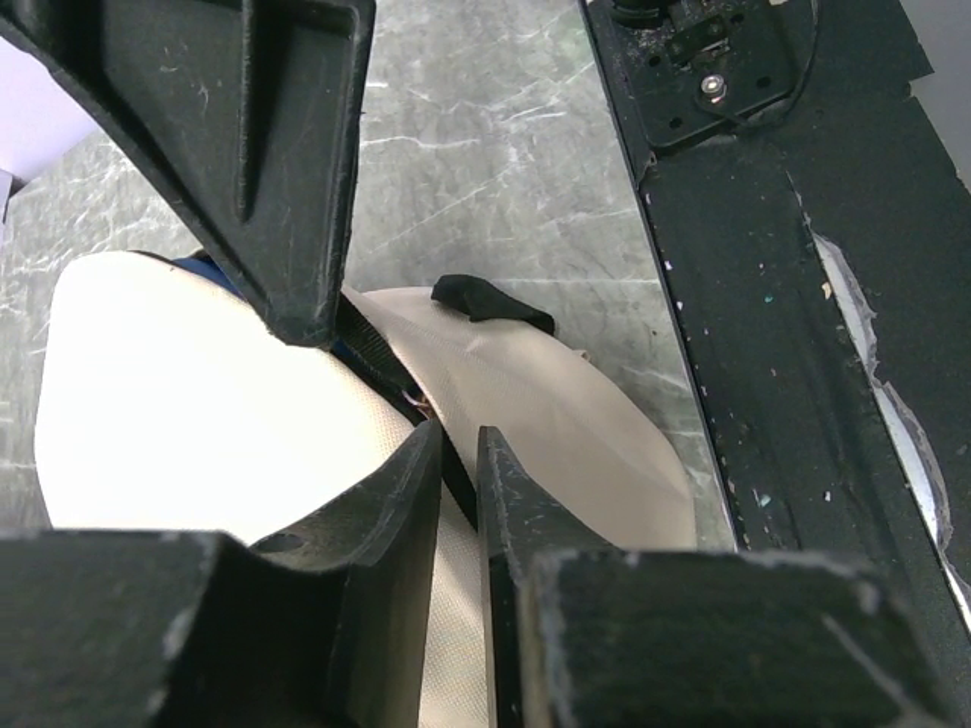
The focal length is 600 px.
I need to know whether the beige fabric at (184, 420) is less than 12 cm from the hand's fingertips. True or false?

true

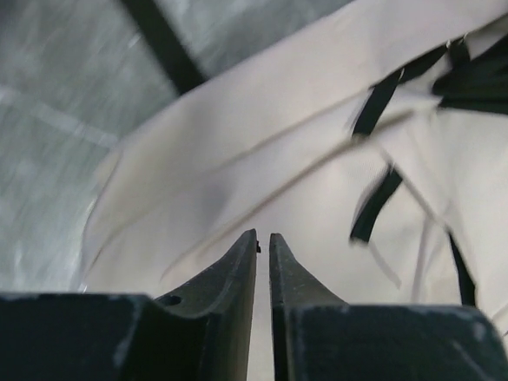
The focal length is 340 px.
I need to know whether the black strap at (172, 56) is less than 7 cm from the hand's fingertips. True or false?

false

